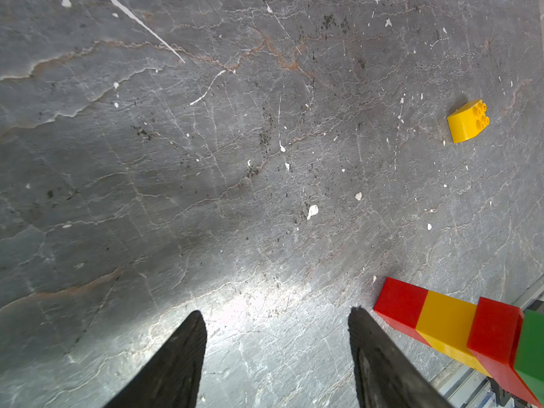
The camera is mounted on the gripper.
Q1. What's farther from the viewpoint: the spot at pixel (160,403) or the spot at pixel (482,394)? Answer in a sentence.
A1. Ranking the spot at pixel (160,403) and the spot at pixel (482,394) by depth, the farther comes out as the spot at pixel (482,394).

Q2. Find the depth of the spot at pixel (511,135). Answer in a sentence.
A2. The spot at pixel (511,135) lies at roughly 36.5 centimetres from the camera.

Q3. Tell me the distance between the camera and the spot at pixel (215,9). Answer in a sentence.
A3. Along the camera's viewing axis, the spot at pixel (215,9) is 14.6 centimetres out.

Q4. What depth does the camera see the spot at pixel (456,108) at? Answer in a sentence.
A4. Relative to the camera, the spot at pixel (456,108) sits at a depth of 28.4 centimetres.

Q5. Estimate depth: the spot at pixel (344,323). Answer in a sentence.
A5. From the lens, the spot at pixel (344,323) is about 19.7 centimetres away.

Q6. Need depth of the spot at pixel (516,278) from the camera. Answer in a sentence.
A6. The spot at pixel (516,278) sits 36.3 centimetres from the camera.

